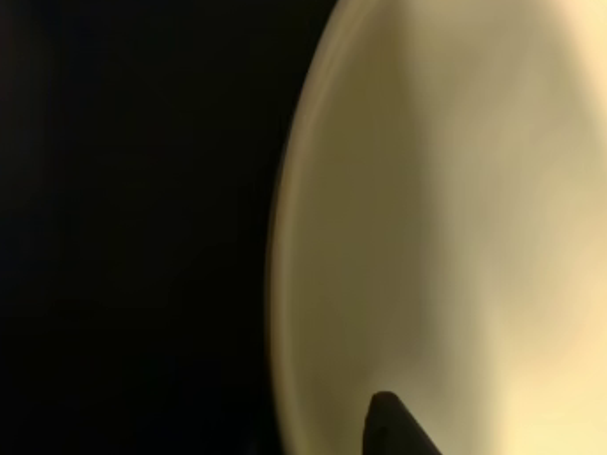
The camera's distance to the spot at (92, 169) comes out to 8.5 centimetres.
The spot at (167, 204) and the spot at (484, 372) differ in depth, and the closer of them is the spot at (167, 204).
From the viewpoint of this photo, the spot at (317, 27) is 10.4 centimetres away.
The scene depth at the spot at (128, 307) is 8.8 centimetres.
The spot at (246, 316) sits 9.8 centimetres from the camera.
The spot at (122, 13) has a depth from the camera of 8.7 centimetres.
